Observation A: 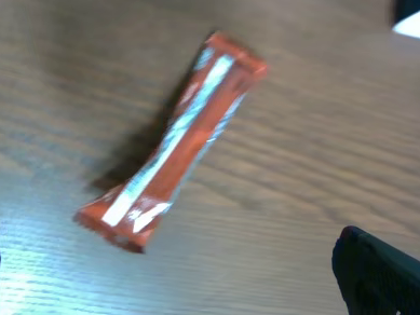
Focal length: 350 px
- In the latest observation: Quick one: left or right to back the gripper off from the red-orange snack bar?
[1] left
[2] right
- 2
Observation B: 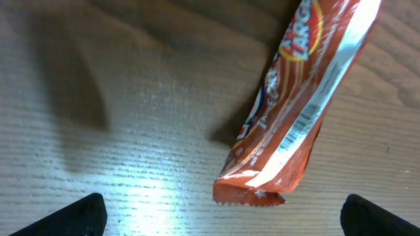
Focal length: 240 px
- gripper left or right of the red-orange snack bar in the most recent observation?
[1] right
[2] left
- 2
